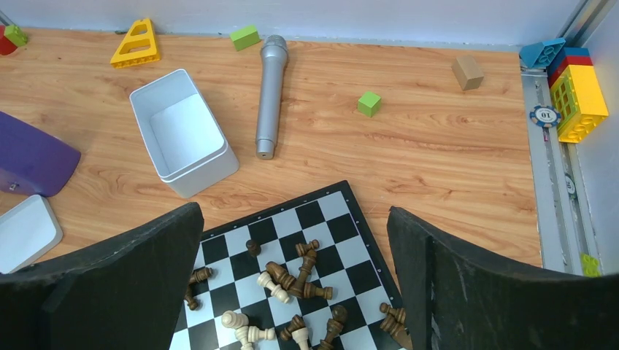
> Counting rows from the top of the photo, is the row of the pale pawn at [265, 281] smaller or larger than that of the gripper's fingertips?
larger
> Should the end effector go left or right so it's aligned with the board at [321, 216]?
right
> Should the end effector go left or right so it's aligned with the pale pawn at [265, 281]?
left
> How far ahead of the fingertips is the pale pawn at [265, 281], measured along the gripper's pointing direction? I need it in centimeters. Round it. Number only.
5
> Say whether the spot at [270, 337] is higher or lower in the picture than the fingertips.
lower
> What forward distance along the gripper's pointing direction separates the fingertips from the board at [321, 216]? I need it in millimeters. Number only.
131
